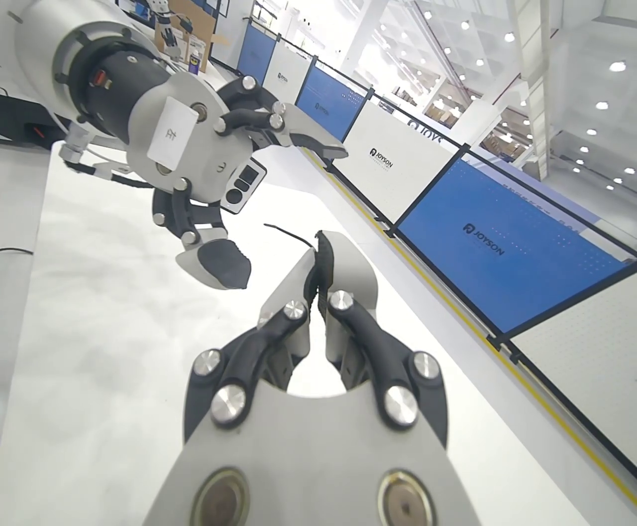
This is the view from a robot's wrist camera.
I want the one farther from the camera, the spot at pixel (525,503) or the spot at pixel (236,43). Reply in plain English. The spot at pixel (236,43).
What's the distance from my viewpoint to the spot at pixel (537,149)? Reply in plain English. Looks like 5.11 m.
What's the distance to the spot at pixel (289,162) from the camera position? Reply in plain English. Estimated at 2.57 m.
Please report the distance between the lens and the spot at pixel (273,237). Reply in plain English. It's roughly 0.48 m from the lens.
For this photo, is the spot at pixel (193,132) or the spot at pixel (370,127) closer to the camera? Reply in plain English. Closer: the spot at pixel (193,132)
